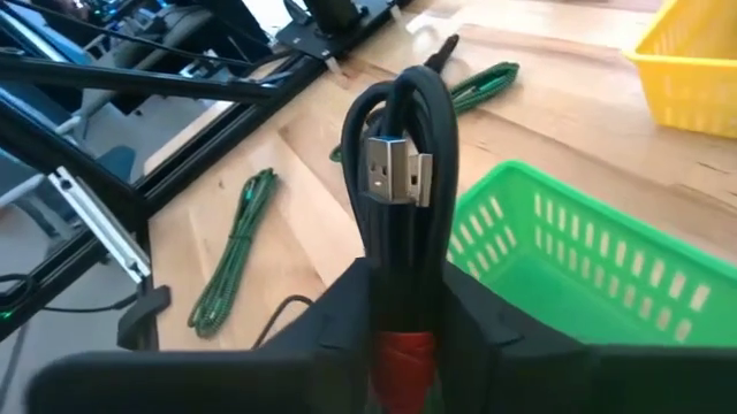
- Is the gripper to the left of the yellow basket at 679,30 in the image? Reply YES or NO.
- YES.
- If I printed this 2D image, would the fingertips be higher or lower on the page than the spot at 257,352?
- The fingertips are higher in the 2D image.
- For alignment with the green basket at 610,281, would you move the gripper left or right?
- Going by the photo, right.
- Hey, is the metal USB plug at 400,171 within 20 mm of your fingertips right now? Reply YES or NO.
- NO.
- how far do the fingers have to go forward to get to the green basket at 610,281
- Around 0.048 m to go.
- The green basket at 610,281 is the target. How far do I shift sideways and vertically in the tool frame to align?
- The sideways and vertical offset from the gripper's axis to the green basket at 610,281 is 0.099 m to the right and 0.032 m down.
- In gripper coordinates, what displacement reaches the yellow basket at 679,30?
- It's 0.159 m to the right, 0.076 m up and 0.126 m forward in the gripper's frame.
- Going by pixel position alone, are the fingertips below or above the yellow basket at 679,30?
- The fingertips appear below the yellow basket at 679,30 in the photo.
